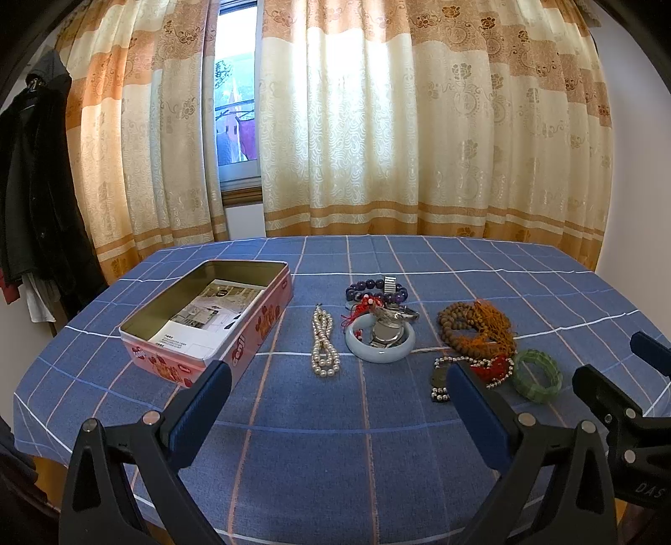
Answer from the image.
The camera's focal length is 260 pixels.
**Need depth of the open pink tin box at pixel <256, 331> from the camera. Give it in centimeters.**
Estimated at 25.7 cm.

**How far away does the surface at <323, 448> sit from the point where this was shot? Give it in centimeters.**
It's 16.0 cm away.

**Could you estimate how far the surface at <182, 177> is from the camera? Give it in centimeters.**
It's 71.3 cm away.

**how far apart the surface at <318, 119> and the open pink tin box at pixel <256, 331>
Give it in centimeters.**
Looks like 73.8 cm.

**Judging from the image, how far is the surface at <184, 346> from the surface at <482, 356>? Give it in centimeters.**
I'd say 32.9 cm.

